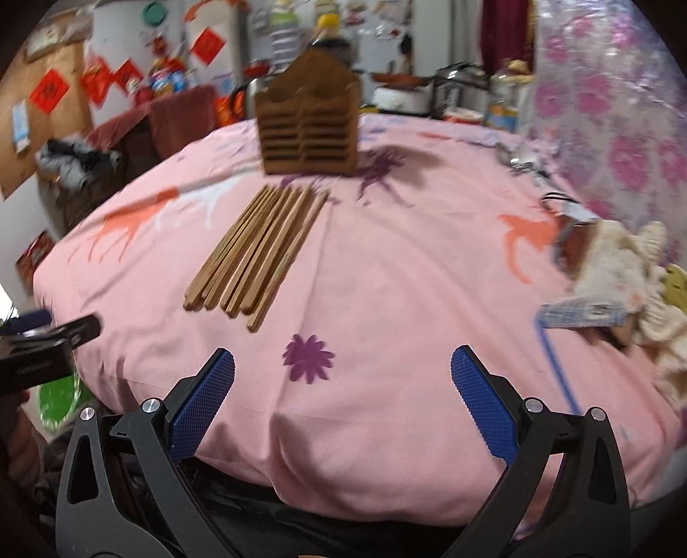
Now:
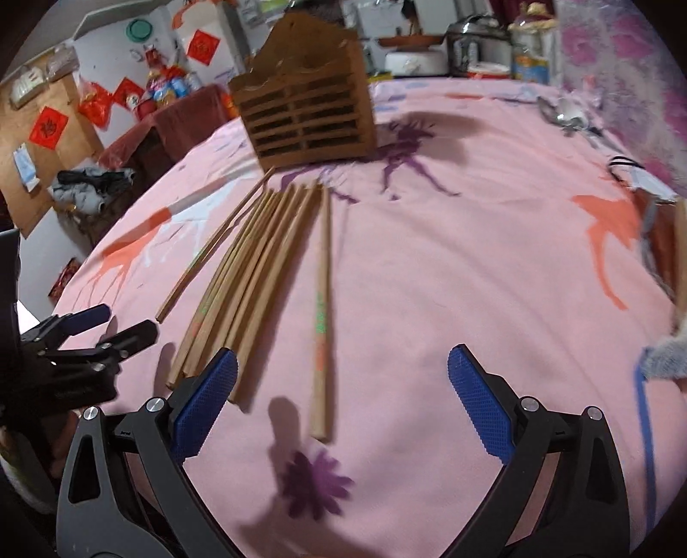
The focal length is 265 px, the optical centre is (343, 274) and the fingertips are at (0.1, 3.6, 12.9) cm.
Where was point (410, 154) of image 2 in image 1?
[382, 176]
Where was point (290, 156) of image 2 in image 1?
[289, 164]
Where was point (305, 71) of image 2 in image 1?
[316, 100]
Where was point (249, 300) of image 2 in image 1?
[258, 257]
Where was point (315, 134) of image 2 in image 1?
[312, 150]
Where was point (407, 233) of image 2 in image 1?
[373, 225]
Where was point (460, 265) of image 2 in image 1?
[407, 245]
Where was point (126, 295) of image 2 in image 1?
[136, 250]
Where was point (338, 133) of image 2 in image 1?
[330, 153]
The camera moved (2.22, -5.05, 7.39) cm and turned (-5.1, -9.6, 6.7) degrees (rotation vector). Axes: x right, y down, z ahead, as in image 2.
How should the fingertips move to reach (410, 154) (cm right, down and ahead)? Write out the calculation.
In image 1: (382, 176)
Lens distortion: too large to triangulate
Estimated depth ≈ 25.3 cm
Right of the camera ≈ 7.0 cm
Down from the camera ≈ -12.7 cm
From the fingertips = (right, down, depth) − fingertips = (7.0, -12.7, 25.3) − (0.1, 3.6, 12.9) = (6.9, -16.3, 12.4) cm
Is that point where the fingertips would close? no
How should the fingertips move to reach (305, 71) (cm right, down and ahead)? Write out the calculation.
In image 1: (316, 100)
Lens distortion: too large to triangulate
Estimated depth ≈ 20.3 cm
Right of the camera ≈ -3.8 cm
Down from the camera ≈ -20.0 cm
From the fingertips = (right, down, depth) − fingertips = (-3.8, -20.0, 20.3) − (0.1, 3.6, 12.9) = (-3.9, -23.6, 7.4) cm
Is that point where the fingertips would close? no
